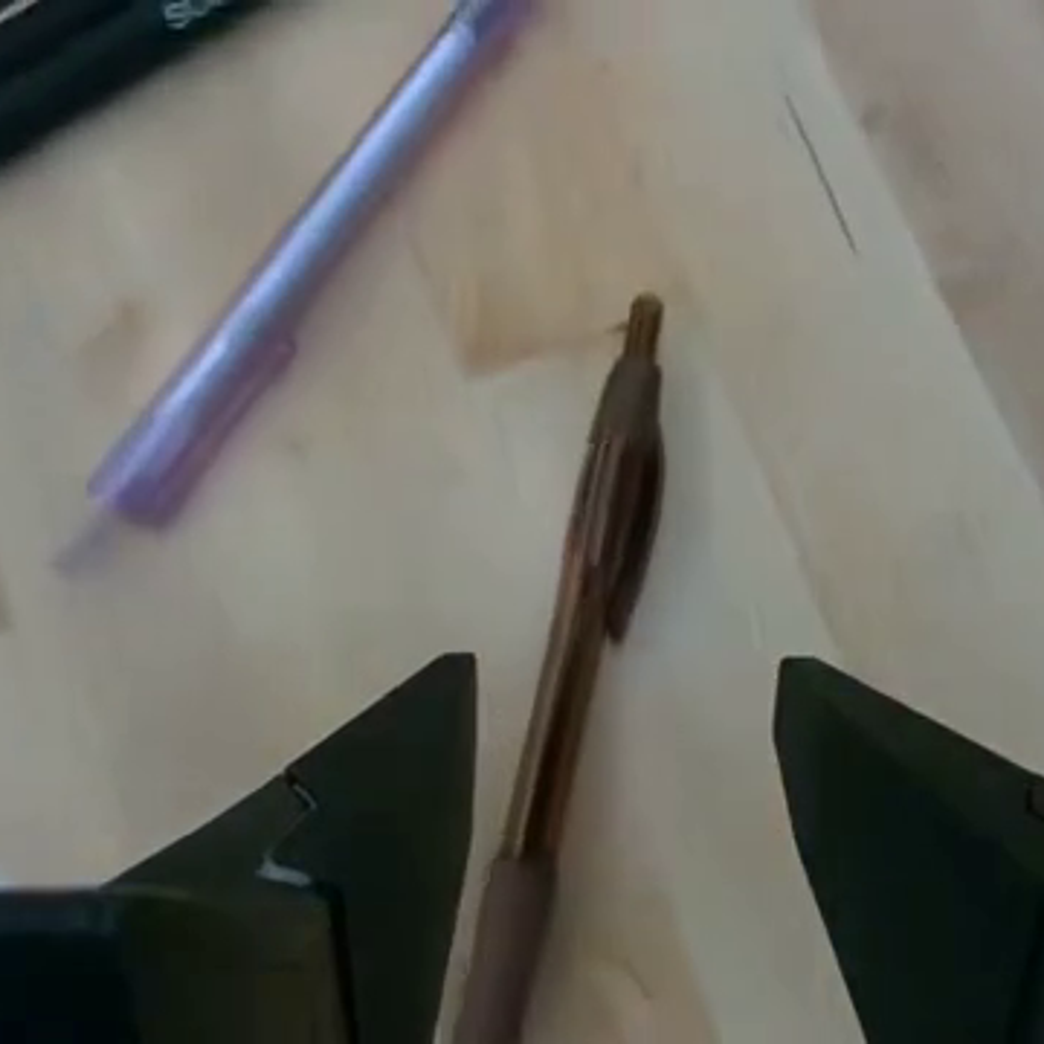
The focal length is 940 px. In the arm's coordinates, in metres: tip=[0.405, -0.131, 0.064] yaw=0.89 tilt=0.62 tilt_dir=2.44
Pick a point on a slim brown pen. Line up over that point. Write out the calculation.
Slim brown pen: at (590, 566)
Spot straight below the gripper: (601, 727)
Offset right in the image: about -0.001 m
Offset up in the image: about 0.027 m
Image right, in the arm's axes = (cos(yaw), sin(yaw)) = (cos(0.89), sin(0.89)) = (0.629, 0.777)
Image up, in the arm's axes = (-sin(yaw), cos(yaw)) = (-0.777, 0.629)
Move = offset right * image right + offset up * image up = -0.001 * (0.629, 0.777) + 0.027 * (-0.777, 0.629) = (-0.022, 0.016) m
New position = tip + move = (0.405, -0.131) + (-0.022, 0.016) = (0.383, -0.115) m
Distance to move = sqrt((-0.022)^2 + 0.016^2) = 0.027 m
Already lined up (within 0.02 m)? 0.027 >= 0.02, so no
